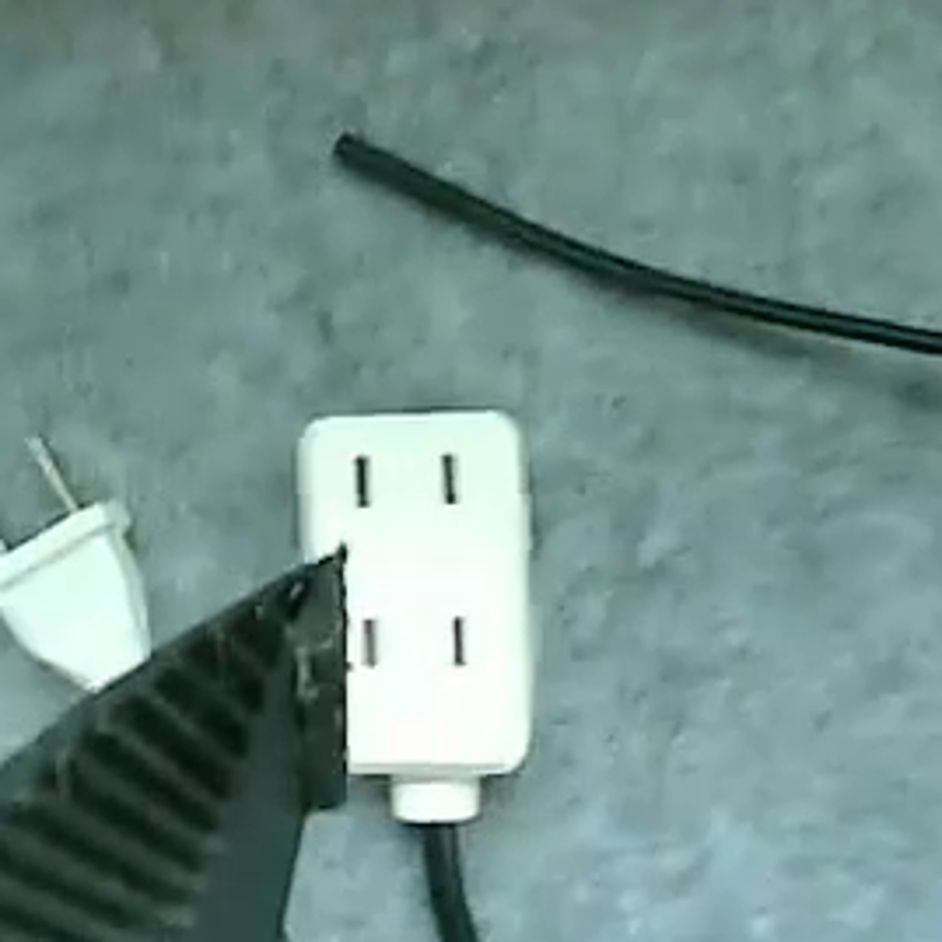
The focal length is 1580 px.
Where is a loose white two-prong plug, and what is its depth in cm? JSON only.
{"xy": [54, 569], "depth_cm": 23.1}
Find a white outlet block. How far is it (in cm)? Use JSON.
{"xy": [411, 590], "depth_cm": 21.8}
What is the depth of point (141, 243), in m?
0.250
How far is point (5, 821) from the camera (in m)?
0.097
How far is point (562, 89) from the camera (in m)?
0.244
